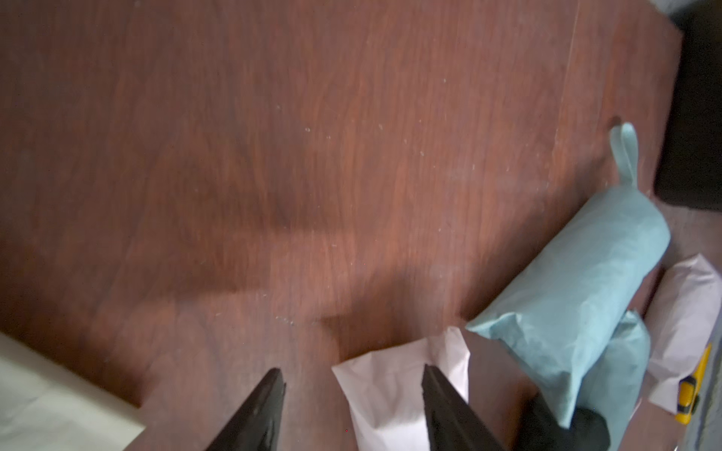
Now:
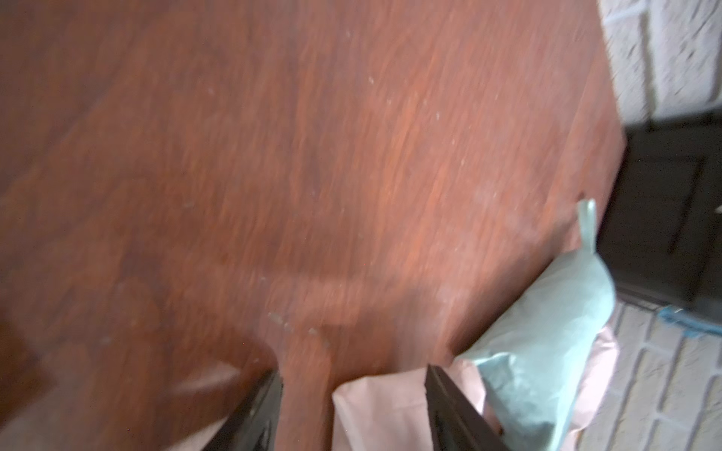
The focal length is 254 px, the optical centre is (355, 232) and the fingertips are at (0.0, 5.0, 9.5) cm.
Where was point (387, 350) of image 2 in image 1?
[389, 328]
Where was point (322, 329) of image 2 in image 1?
[322, 320]
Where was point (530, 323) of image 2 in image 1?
[541, 278]
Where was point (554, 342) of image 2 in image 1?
[568, 293]
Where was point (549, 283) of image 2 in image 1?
[572, 231]
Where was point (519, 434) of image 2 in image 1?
[544, 385]
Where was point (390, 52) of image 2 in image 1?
[318, 101]
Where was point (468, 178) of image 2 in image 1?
[433, 164]
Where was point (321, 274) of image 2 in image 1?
[309, 282]
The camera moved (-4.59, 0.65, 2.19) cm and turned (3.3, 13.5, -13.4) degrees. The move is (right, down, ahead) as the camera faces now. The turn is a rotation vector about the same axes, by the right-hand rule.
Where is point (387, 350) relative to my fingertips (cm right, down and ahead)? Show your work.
Same point in image 1: (389, 328)
Lens distortion: small
Without the rotation = (389, 328) rotated by (-3.3, -13.5, 13.4) degrees = (304, 344)
Disparity in x = 304 - 387 = -83 px
Pixels from centre = 304 - 355 = -51 px
Depth = (focal length · move right - pixels from centre · move ahead) / disparity = (254 · (-4.59) - (-51) · 2.19) / (-83) = (-1165.86 - (-111.69)) / (-83) = -1054.17 / (-83) = 12.7 cm
Right of the camera ≈ 1.6 cm
Down from the camera ≈ 5.6 cm
From the fingertips = (right, down, depth) - fingertips = (1.6, 5.6, 12.7) - (0.0, 5.0, 9.5) = (1.6, 0.6, 3.2) cm
Between the fingers? no
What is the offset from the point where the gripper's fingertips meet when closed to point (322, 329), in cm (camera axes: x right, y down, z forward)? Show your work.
Same point in image 1: (322, 320)
Lens distortion: small
Without the rotation = (322, 320) rotated by (-3.3, -13.5, 13.4) degrees = (233, 325)
Disparity in x = 233 - 322 = -89 px
Pixels from centre = 233 - 355 = -122 px
Depth = (focal length · move right - pixels from centre · move ahead) / disparity = (254 · (-4.59) - (-122) · 2.19) / (-89) = (-1165.86 - (-267.18)) / (-89) = -898.68 / (-89) = 10.1 cm
Right of the camera ≈ -1.3 cm
Down from the camera ≈ 3.6 cm
From the fingertips = (right, down, depth) - fingertips = (-1.3, 3.6, 10.1) - (0.0, 5.0, 9.5) = (-1.3, -1.4, 0.6) cm
Between the fingers? maybe
